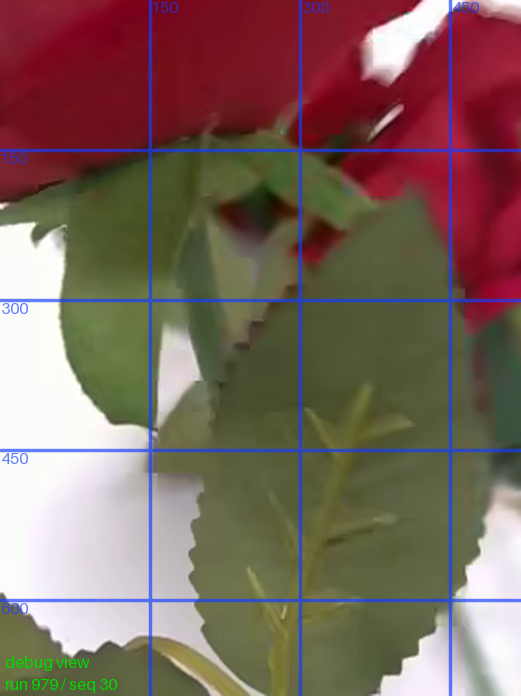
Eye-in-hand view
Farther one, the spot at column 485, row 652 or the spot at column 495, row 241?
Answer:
the spot at column 485, row 652
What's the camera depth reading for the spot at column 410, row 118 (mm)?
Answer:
226 millimeters
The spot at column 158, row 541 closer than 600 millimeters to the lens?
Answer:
yes
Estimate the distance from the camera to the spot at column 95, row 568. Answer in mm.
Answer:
238 millimeters
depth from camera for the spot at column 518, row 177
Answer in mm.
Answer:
218 millimeters
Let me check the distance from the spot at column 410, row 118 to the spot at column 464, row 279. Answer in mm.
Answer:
51 millimeters
